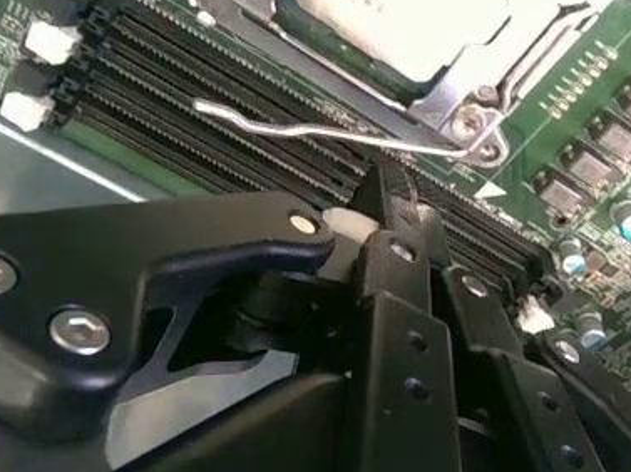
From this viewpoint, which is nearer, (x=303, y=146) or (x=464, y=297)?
(x=464, y=297)

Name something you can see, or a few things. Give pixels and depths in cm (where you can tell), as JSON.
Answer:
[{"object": "thin wire locking lever", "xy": [303, 128]}, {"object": "cpu cover", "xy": [462, 94], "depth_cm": 16.1}]

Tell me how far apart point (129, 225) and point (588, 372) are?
78 mm

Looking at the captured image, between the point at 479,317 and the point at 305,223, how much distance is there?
3.4 cm

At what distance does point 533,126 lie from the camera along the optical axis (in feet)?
0.56

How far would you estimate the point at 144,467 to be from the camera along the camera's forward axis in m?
0.07

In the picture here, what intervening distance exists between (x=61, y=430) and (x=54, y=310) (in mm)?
13

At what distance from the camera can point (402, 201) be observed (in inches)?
5.57

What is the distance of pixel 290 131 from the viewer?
0.575ft

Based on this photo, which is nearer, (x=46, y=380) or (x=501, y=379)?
(x=46, y=380)

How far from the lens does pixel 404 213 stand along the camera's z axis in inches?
5.42

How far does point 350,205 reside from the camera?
0.15 metres

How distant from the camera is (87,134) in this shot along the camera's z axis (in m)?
0.18

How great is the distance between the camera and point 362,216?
0.436 feet

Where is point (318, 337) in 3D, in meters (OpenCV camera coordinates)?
(0.001, 0.017, 0.111)

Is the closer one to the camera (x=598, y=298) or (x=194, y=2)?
(x=194, y=2)

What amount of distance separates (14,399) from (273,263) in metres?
0.04

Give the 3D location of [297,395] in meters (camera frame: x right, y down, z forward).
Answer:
(-0.002, 0.020, 0.082)
